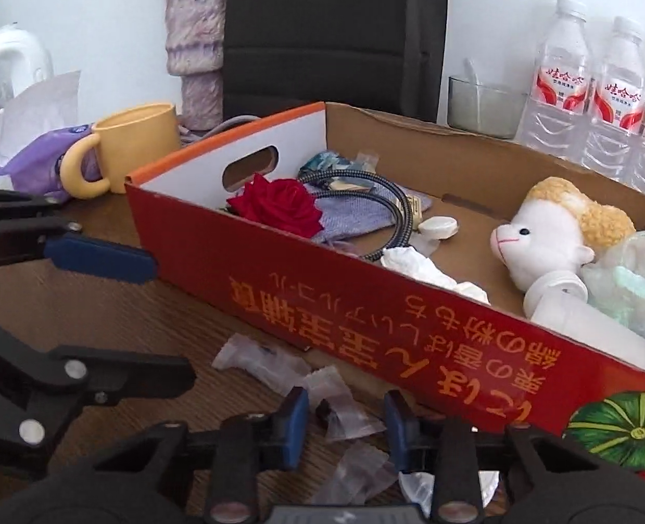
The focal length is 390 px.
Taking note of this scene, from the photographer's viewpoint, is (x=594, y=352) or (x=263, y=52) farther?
(x=263, y=52)

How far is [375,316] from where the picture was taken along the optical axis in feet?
0.492

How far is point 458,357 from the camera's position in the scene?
137mm

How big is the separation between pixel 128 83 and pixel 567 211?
34.56 inches

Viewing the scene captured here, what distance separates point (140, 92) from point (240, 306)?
2.467 ft

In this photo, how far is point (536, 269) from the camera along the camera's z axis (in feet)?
0.669

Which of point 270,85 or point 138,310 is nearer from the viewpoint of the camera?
point 138,310

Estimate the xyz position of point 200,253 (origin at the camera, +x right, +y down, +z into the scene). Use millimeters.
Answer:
(-64, -5, 198)

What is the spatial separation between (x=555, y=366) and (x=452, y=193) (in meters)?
0.246

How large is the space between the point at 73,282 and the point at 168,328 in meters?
0.110

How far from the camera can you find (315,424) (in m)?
0.159

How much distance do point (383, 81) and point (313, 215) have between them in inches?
7.81

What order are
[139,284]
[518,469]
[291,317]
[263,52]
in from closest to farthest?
[518,469]
[291,317]
[139,284]
[263,52]

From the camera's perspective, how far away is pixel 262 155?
31.5 cm

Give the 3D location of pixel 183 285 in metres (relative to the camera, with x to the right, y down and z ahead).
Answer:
(-0.087, 0.013, 0.231)

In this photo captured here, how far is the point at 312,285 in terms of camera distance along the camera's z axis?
0.528 feet

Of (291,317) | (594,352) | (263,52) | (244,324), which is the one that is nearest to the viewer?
(594,352)

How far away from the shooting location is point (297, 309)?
175 millimetres

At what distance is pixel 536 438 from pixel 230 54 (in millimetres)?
512

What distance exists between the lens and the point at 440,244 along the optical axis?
27.7 centimetres

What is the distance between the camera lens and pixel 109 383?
10.5 cm

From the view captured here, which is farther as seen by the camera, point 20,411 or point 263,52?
point 263,52

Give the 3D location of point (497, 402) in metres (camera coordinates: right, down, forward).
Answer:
(0.071, 0.056, 0.138)
